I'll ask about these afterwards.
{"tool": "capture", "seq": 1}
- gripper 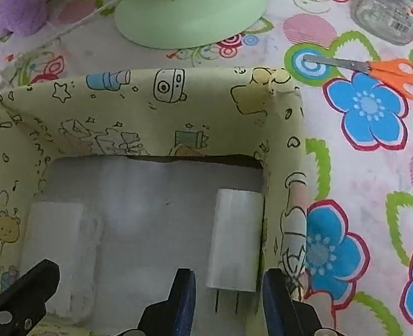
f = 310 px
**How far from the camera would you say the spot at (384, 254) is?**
7.8in

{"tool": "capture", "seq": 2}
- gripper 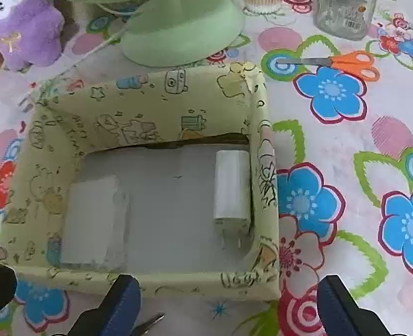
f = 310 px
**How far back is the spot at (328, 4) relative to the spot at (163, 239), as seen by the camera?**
2.5in

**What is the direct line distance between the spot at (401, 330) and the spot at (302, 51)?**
13.0in

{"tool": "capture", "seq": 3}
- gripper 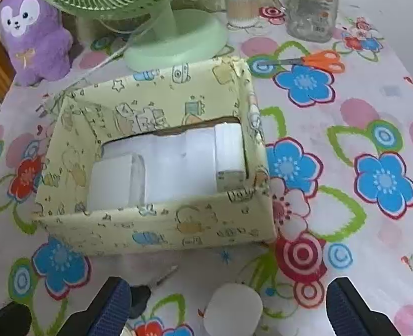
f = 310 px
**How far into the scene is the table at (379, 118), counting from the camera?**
13.7in

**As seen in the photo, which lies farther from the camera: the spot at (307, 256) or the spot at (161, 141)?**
the spot at (161, 141)

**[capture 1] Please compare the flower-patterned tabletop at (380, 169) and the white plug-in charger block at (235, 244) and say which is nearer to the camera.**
the white plug-in charger block

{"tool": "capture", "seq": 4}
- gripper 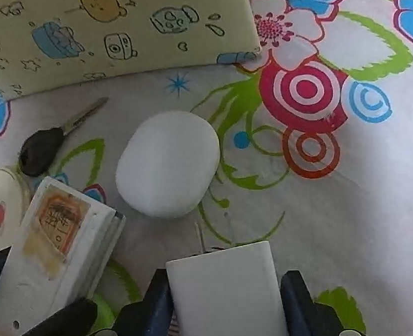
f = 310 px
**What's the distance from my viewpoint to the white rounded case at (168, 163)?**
5.7in

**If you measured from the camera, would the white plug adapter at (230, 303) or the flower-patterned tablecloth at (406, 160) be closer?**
the white plug adapter

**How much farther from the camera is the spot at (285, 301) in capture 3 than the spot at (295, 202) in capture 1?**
5.2in

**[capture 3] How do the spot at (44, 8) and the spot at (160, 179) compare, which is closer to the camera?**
the spot at (160, 179)

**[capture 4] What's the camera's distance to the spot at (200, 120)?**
5.9in

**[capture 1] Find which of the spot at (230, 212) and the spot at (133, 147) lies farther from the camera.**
the spot at (133, 147)

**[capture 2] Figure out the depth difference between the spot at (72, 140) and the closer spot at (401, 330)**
3.4in

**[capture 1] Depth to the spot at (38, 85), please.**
6.5in

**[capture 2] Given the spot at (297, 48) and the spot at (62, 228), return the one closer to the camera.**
the spot at (62, 228)

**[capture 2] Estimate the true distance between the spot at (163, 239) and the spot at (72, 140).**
5.2in

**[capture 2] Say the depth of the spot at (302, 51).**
14.0in

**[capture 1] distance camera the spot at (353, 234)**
8.1in

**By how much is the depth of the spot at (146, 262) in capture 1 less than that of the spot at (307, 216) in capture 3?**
3.4in

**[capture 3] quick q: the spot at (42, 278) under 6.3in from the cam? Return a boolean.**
false

